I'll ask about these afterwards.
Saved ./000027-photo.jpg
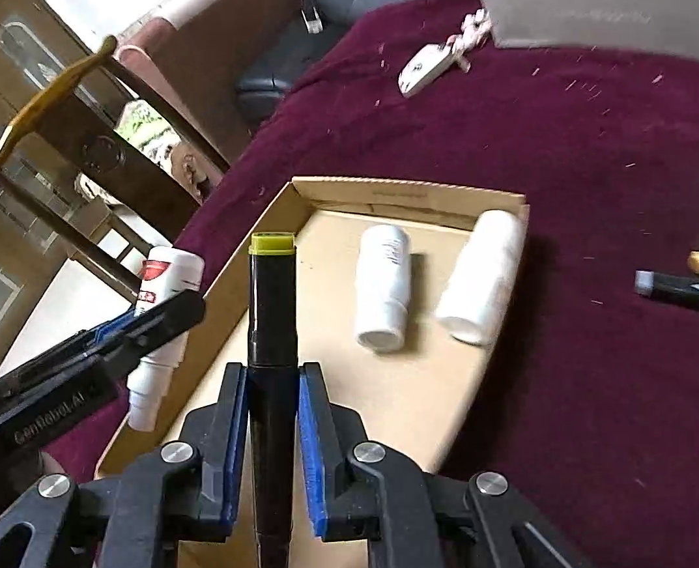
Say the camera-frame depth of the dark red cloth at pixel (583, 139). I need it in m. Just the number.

0.276

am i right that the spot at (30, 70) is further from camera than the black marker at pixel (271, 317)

yes

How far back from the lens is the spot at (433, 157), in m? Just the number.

0.333

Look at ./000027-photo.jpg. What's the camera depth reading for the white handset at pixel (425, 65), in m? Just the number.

0.394

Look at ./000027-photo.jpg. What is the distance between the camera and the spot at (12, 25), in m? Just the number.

1.649

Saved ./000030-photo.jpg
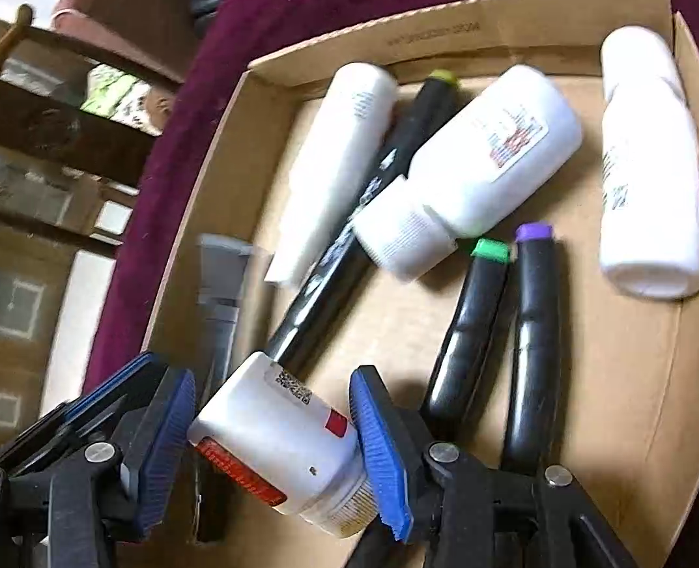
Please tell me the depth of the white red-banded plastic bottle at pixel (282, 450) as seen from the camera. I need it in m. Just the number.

0.096

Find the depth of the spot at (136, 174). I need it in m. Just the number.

0.624

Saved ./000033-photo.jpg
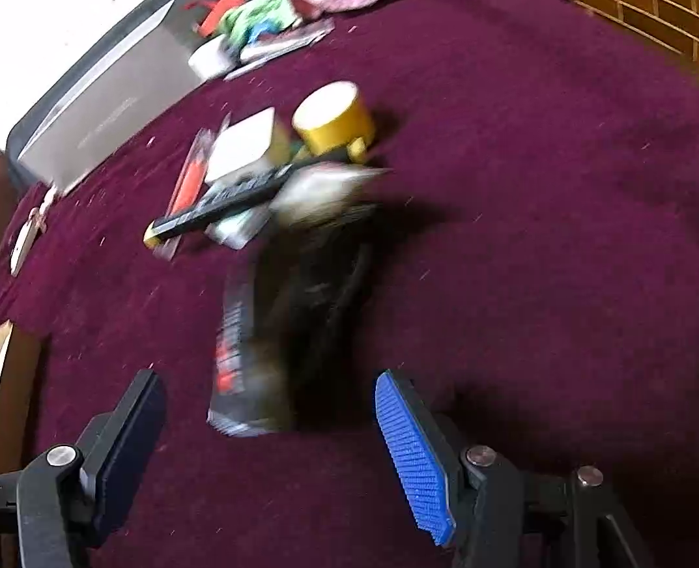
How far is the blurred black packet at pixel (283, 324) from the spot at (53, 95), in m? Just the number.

1.699

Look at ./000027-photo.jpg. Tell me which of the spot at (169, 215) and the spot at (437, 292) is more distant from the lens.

spot at (169, 215)

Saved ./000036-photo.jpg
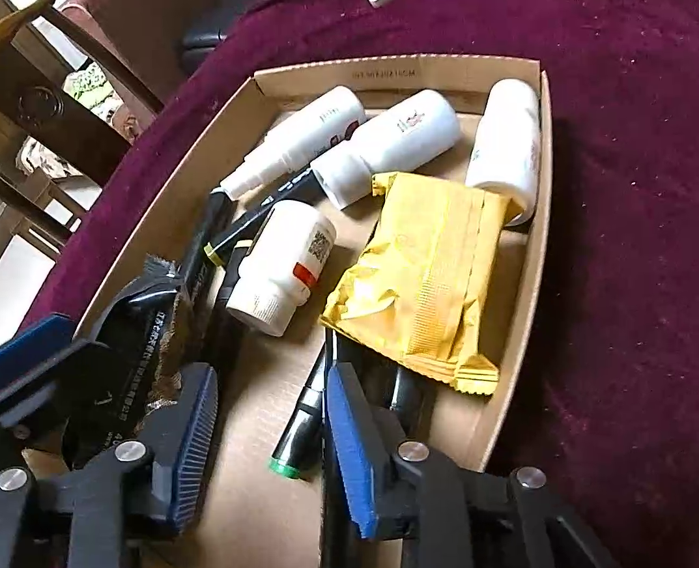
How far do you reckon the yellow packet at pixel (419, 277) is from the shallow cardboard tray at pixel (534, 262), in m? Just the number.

0.045

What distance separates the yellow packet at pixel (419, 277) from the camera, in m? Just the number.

0.134

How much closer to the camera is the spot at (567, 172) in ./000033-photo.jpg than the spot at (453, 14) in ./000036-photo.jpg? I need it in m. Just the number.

0.121

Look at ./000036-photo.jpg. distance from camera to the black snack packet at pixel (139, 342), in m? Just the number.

0.150

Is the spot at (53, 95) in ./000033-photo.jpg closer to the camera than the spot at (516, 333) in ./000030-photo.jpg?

no

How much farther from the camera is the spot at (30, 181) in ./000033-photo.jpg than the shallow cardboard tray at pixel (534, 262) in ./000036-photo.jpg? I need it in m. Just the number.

1.135

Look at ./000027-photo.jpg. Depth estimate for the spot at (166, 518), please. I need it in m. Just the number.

0.059

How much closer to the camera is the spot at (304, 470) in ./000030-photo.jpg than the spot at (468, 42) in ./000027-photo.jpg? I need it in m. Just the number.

0.298

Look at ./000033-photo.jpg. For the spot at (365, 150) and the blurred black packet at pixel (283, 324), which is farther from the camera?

spot at (365, 150)

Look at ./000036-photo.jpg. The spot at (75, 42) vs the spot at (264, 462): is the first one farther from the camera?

yes

